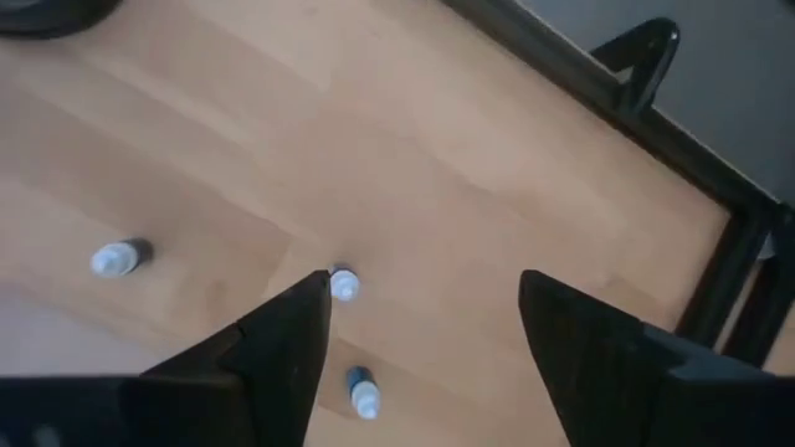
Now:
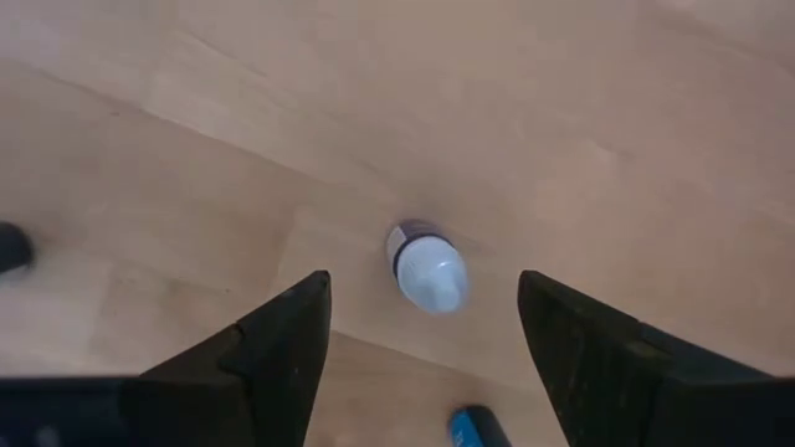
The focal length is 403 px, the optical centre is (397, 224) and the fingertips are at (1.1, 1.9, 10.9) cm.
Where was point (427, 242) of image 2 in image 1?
[346, 271]
